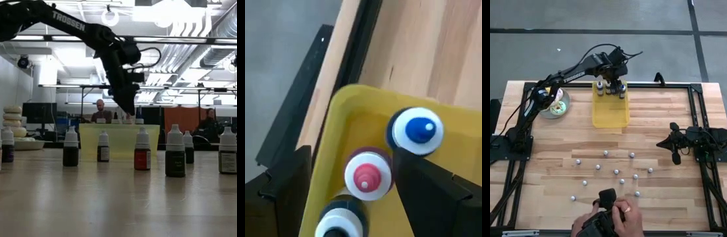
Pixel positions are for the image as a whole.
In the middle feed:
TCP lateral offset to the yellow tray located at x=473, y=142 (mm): 119 to the right
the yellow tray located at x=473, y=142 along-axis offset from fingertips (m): 0.085
